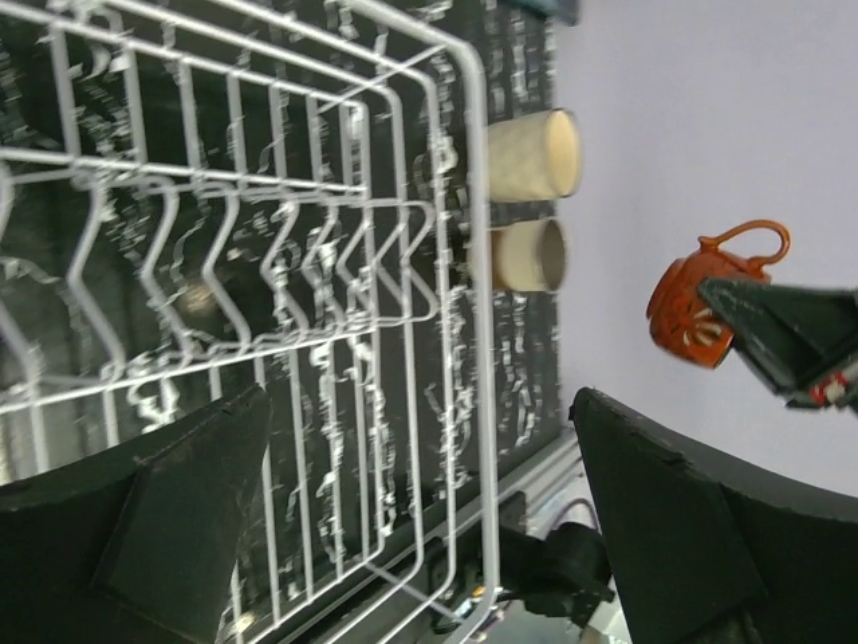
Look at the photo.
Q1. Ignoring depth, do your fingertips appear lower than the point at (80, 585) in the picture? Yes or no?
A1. No.

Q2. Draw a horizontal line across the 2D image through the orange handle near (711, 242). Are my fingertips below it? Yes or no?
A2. Yes.

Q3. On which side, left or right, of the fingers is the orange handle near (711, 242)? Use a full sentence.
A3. In this image, the orange handle near (711, 242) sits on the gripper's right.

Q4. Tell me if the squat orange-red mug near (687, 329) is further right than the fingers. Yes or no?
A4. yes

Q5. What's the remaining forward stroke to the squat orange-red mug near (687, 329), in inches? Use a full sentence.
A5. For the fingertips to be even with the squat orange-red mug near (687, 329), the arm must advance 6 in.

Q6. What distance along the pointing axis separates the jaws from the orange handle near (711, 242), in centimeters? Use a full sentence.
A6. Counting only the direction the gripper points, the orange handle near (711, 242) is ahead of the jaw tips by 20 cm.

